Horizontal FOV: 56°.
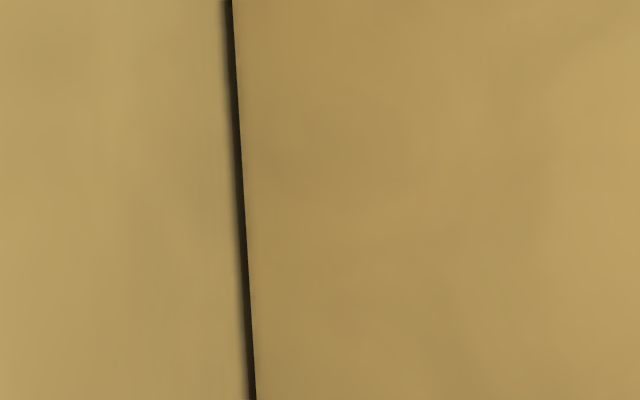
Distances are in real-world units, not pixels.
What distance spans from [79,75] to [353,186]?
1.717 ft

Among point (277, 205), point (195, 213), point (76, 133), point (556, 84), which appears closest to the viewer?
point (76, 133)

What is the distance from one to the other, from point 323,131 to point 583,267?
472mm

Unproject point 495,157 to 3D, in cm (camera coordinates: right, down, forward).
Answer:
(28.1, -6.8, 97.1)

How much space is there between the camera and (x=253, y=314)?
1071 millimetres

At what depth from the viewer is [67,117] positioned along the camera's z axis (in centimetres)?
56.7

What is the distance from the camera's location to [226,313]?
100.3cm

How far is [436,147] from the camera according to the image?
38.75 inches

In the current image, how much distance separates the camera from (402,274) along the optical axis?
101.9 cm

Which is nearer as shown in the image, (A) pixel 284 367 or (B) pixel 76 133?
(B) pixel 76 133

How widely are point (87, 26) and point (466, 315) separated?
2.371 feet

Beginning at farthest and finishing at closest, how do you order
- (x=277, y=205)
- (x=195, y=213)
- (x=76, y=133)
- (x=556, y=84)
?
(x=277, y=205)
(x=556, y=84)
(x=195, y=213)
(x=76, y=133)

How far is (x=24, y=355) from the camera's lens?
49.8 cm

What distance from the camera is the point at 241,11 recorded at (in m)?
1.009

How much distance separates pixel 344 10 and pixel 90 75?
1.623ft

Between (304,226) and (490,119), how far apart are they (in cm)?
35.2

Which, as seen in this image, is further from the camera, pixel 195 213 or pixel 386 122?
pixel 386 122

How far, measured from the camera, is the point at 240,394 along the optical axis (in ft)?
3.496

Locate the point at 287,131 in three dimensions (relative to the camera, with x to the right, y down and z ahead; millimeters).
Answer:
(-55, -115, 1021)

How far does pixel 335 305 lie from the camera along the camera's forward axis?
104.5 centimetres

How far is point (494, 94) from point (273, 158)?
1.228ft

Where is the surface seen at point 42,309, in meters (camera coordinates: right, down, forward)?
(-0.239, 0.094, 0.523)

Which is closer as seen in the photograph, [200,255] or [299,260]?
[200,255]
